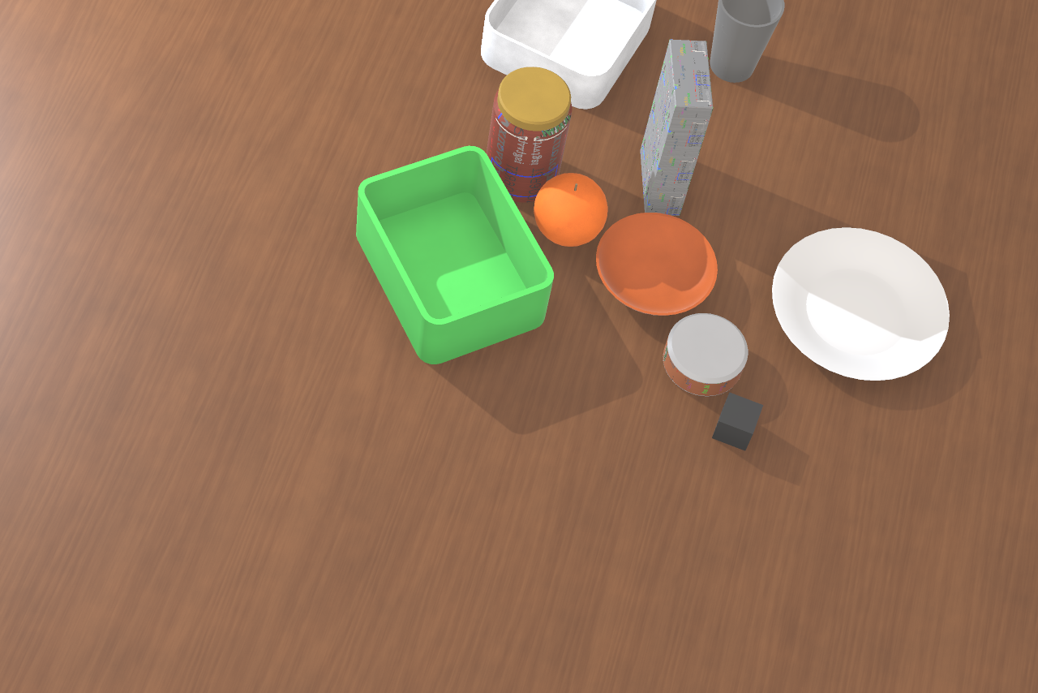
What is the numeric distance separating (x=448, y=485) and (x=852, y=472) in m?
0.417

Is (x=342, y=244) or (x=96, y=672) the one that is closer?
(x=96, y=672)

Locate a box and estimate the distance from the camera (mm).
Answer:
[675, 126], 1868 mm

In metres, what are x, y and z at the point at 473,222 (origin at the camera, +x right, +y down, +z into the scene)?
(-0.049, -0.134, 1.970)

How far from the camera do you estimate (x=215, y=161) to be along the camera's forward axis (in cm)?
198.0

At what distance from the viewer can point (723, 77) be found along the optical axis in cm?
210.9

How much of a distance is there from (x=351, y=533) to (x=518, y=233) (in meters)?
0.364

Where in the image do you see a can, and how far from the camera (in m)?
[705, 355], 1.876 m

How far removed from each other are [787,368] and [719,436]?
4.76 inches

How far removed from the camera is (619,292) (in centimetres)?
193.4

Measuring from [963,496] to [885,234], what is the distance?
0.324 m

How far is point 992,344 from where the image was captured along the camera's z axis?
1.962 meters

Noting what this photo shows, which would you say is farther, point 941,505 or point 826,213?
point 826,213

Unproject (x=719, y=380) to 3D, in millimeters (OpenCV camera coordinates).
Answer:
(206, 35, 1865)

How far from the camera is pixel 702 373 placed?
186.4 centimetres

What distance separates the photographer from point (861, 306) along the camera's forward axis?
77.38 inches

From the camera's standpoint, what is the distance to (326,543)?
176.3 centimetres

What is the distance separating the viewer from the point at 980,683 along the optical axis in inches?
69.22
